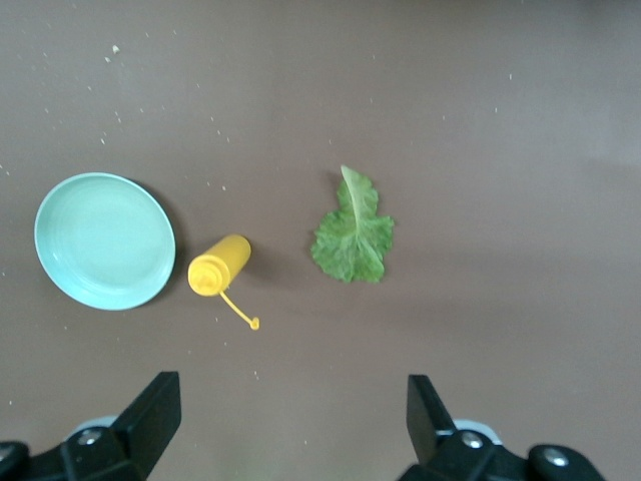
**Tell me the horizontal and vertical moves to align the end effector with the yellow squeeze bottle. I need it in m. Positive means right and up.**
[-0.101, 0.002]

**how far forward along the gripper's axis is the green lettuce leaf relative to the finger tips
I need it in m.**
0.389

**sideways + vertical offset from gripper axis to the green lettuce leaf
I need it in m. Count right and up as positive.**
[0.057, 0.024]

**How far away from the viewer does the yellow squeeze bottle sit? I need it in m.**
0.435

